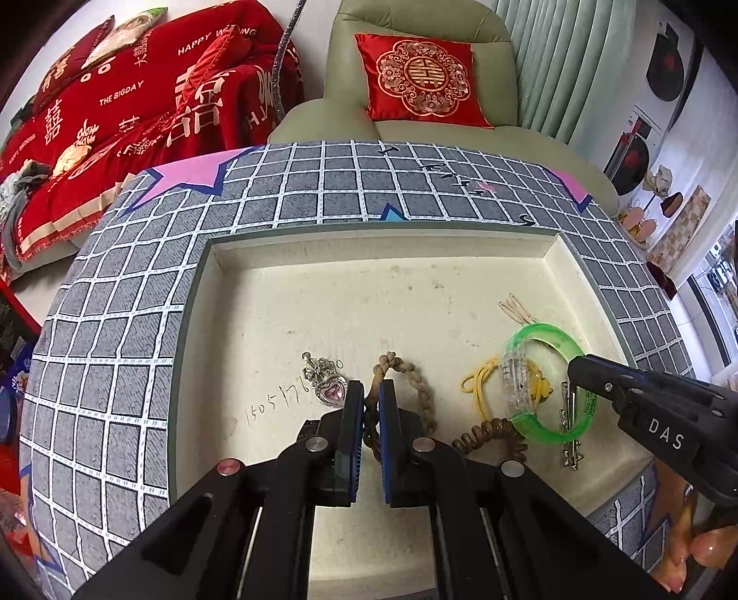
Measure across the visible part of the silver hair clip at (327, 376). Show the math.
True span ≈ 1.6 cm
Opposite edges: (313, 386), (336, 370)
Apparent span = √((336 - 313)² + (386 - 370)²) = 28 px
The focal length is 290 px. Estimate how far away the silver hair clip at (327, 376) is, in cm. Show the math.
Distance = focal length · true span / apparent span = 290 · 1.6 / 28 = 16.6 cm
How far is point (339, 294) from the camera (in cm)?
18.9
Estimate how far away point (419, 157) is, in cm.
32.6
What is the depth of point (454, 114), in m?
0.70
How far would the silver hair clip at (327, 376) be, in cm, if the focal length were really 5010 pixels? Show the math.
Distance = focal length · true span / apparent span = 5010 · 1.6 / 28 = 286.3 cm
